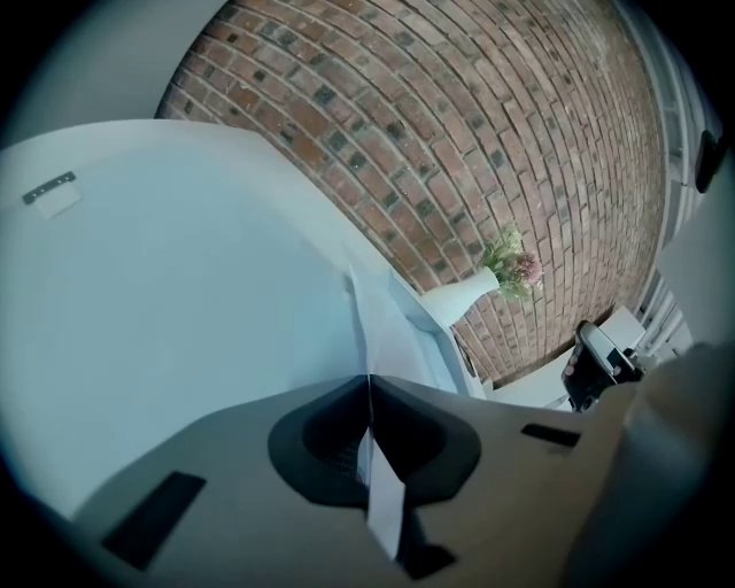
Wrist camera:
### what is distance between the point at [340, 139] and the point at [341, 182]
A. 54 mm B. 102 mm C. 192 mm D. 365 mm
B. 102 mm

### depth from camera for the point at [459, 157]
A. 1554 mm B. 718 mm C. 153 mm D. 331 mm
D. 331 mm

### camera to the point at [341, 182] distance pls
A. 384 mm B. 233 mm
A. 384 mm

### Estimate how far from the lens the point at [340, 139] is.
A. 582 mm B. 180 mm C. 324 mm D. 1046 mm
C. 324 mm

